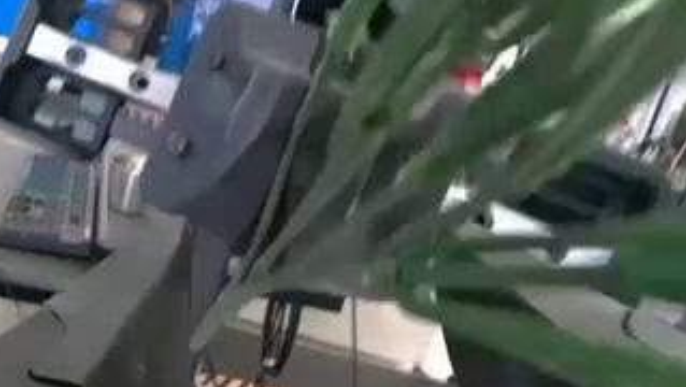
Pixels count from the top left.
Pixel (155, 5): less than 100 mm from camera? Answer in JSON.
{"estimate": false}
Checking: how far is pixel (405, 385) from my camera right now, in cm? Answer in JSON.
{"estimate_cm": 308.2}
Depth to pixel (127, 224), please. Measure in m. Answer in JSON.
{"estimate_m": 1.059}
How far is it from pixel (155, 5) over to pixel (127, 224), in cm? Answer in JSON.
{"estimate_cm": 91.7}
